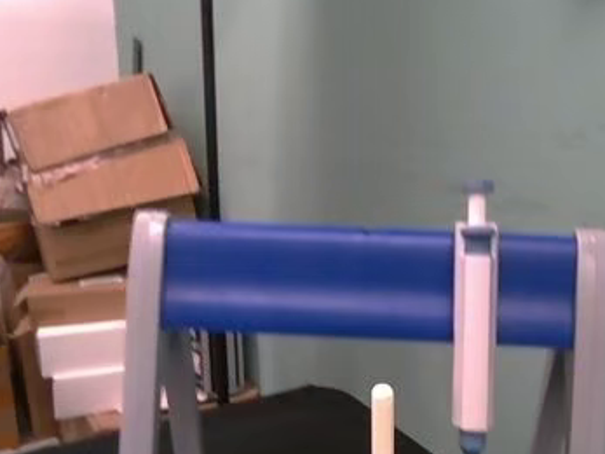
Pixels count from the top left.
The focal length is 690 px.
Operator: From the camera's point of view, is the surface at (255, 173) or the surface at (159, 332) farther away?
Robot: the surface at (255, 173)
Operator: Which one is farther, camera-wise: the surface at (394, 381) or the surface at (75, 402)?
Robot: the surface at (75, 402)
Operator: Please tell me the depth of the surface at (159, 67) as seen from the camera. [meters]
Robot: ~2.13 meters
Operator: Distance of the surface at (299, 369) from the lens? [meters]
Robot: ~1.52 meters
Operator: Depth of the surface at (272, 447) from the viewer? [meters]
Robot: ~0.68 meters
